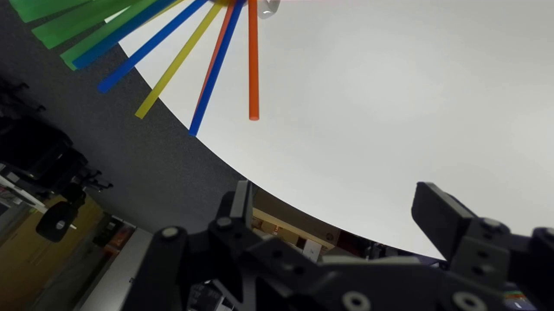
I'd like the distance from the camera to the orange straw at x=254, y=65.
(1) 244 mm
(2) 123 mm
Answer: 1
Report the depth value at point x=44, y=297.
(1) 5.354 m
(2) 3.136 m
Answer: 1
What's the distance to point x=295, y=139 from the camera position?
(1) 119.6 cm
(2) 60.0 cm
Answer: 2
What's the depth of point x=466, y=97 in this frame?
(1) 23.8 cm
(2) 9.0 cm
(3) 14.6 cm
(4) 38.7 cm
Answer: 4
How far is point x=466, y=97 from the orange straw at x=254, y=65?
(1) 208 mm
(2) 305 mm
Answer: 2
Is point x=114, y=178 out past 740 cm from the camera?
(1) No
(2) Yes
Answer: 1
